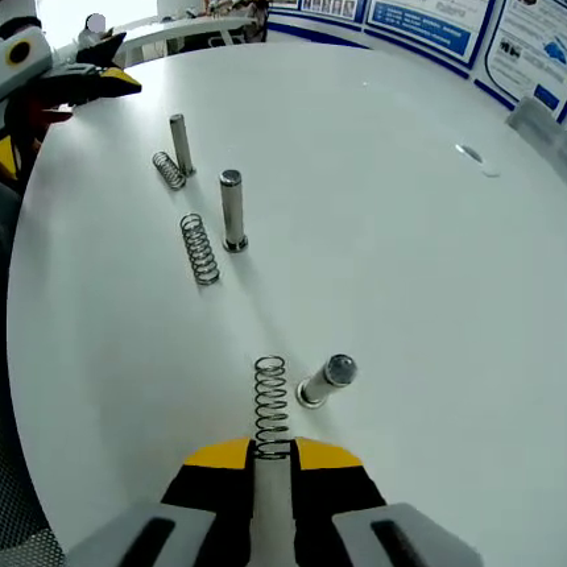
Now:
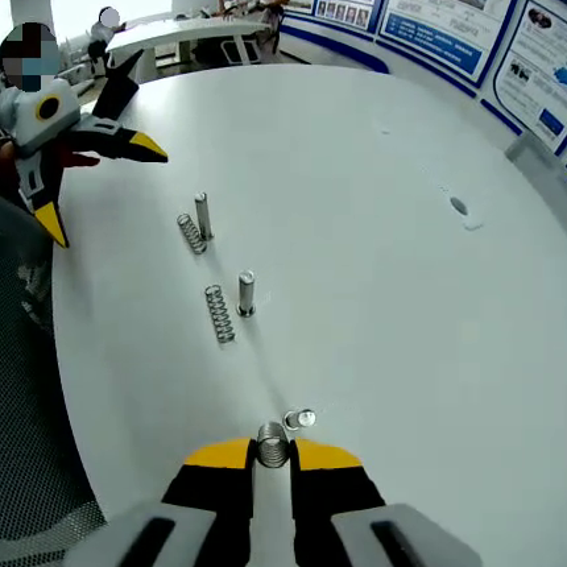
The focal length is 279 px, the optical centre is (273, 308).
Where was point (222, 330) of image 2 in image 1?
[203, 270]
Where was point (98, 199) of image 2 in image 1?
[72, 160]
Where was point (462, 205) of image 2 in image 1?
[474, 152]
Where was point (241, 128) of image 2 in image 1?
[229, 87]
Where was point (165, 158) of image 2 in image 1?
[139, 87]
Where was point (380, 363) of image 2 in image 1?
[421, 307]
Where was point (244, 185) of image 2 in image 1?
[232, 127]
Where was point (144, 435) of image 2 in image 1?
[94, 420]
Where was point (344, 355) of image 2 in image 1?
[374, 296]
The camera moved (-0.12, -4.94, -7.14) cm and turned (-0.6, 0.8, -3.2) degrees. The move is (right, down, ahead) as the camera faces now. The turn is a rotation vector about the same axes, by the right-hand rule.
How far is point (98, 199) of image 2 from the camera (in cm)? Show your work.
Match in image 1: (72, 160)
Lens distortion: too large to triangulate
Estimated depth ≈ 30.4 cm
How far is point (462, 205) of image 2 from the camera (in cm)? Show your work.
Match in image 1: (474, 152)
Lens distortion: too large to triangulate
Estimated depth ≈ 37.8 cm
